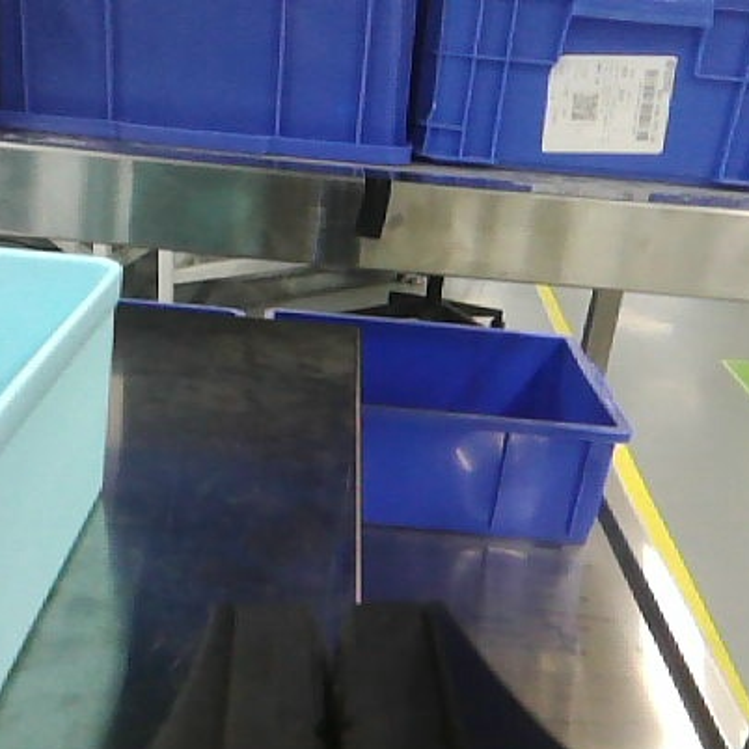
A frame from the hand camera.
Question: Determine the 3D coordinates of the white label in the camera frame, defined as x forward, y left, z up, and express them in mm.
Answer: [719, -221, 244]

